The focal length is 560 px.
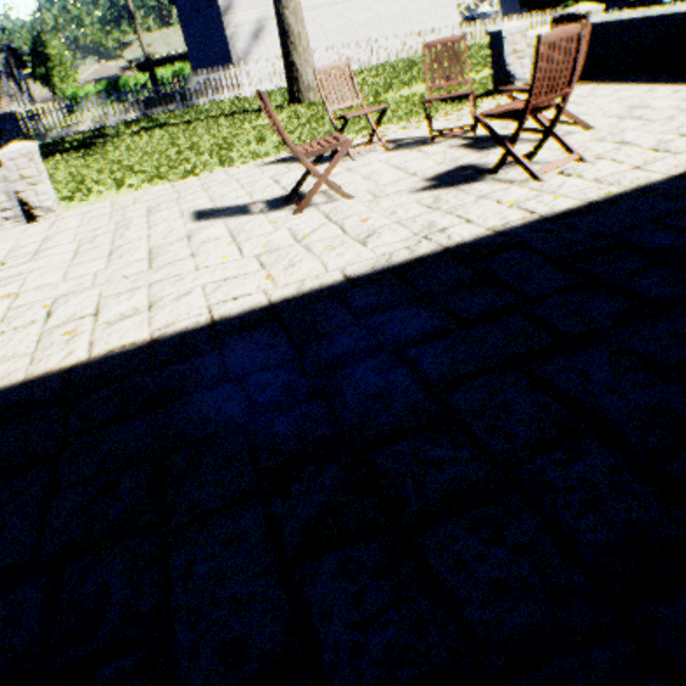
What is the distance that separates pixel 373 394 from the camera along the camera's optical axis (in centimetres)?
250

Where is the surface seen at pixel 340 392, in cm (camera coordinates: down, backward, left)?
(20, -255, 2)

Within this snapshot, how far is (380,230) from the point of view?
4274mm

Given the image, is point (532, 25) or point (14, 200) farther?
point (532, 25)

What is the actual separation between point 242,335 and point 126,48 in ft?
178

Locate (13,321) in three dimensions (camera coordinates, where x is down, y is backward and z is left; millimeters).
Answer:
(-171, -4052, 2487)

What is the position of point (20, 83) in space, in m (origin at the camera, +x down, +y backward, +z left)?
(-21.54, -41.93, 26.83)

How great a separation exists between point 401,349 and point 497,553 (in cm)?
118

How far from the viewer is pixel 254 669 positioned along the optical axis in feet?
5.19

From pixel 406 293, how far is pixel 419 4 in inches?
949

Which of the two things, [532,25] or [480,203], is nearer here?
[480,203]

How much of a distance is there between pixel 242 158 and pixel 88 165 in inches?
185

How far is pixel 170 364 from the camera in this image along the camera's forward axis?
3.04 metres

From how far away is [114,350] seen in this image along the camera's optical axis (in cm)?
331

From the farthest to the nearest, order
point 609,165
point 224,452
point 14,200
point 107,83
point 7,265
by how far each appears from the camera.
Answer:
point 107,83 → point 14,200 → point 7,265 → point 609,165 → point 224,452

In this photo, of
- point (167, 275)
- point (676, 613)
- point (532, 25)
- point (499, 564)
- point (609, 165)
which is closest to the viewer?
point (676, 613)

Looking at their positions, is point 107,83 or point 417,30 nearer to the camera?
point 417,30

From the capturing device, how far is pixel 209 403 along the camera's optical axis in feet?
8.73

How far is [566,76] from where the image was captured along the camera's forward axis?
14.4 ft

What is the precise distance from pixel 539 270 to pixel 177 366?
2.08m

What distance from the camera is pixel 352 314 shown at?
3171 millimetres

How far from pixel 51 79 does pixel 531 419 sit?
196ft

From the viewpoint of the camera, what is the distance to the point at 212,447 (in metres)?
2.38
